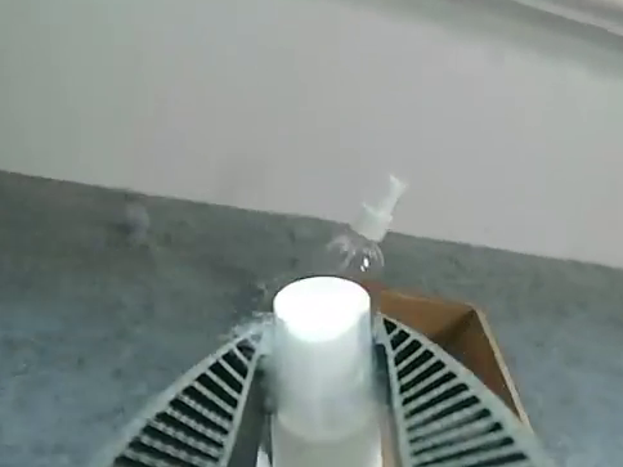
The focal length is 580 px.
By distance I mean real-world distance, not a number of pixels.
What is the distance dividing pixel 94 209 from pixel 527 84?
370 millimetres

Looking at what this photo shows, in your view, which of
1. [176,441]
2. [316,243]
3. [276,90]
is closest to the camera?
[176,441]

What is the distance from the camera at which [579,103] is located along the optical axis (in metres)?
0.50

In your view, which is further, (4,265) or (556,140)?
(556,140)

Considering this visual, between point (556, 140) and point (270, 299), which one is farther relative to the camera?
point (556, 140)

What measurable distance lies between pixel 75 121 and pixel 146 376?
22.5cm

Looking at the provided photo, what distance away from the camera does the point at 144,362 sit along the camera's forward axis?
0.36 m

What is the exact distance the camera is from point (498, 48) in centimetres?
46.3

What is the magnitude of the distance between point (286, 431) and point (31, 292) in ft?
1.05

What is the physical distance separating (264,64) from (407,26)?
0.11 m

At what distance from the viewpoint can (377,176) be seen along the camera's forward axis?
533mm

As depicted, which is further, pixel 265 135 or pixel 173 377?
pixel 265 135

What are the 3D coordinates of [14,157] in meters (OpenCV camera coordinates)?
(-0.241, -0.061, 0.479)

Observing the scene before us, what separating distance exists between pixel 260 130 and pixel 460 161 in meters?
0.18

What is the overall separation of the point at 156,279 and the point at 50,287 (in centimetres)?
7.0

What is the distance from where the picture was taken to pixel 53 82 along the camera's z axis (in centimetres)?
44.6

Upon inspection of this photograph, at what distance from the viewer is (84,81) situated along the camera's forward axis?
1.472 feet

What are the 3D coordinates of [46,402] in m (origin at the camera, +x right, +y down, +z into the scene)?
(-0.148, 0.094, 0.325)

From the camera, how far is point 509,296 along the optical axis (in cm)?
53.3

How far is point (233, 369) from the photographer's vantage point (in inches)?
4.57

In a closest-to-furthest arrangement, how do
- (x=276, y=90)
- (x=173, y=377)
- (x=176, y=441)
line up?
1. (x=176, y=441)
2. (x=173, y=377)
3. (x=276, y=90)

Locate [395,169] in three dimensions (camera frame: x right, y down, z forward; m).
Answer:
(0.077, -0.058, 0.529)

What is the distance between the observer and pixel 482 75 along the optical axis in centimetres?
47.8
